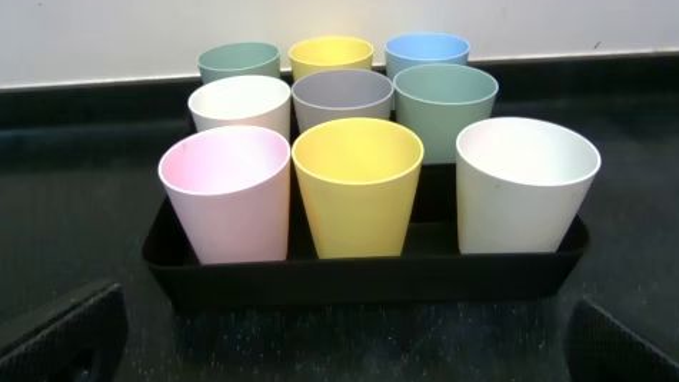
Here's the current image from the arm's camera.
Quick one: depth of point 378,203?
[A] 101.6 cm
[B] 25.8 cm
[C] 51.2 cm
[B]

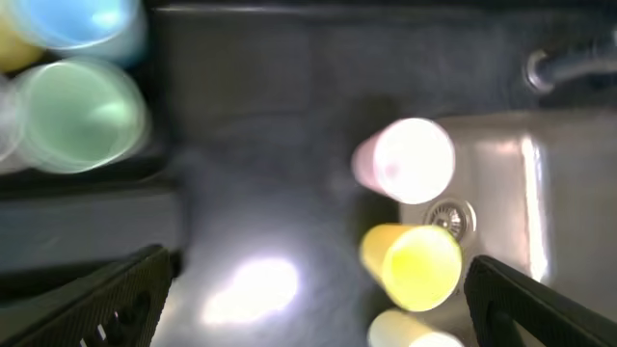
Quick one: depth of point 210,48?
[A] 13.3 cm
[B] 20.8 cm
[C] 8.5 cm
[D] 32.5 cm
[D]

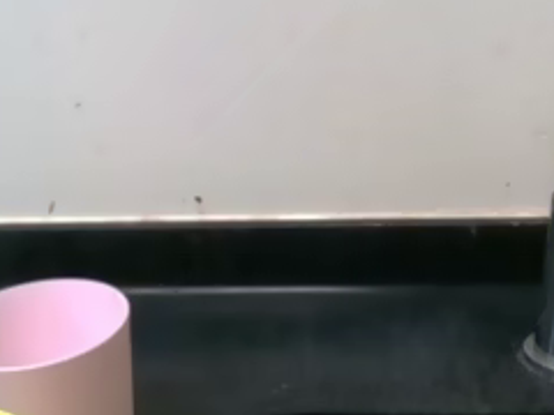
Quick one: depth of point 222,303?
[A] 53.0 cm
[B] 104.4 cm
[A]

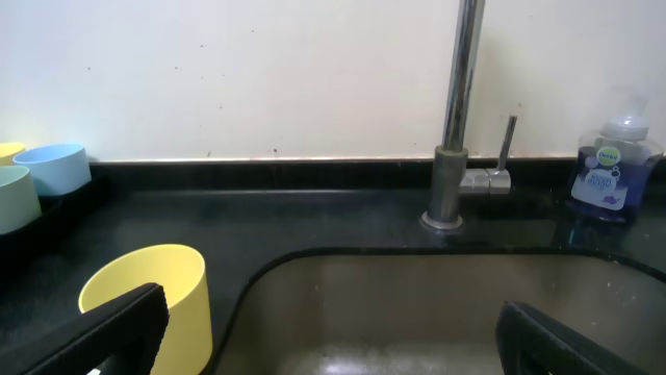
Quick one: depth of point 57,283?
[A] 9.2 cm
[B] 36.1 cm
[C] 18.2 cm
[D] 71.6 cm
[B]

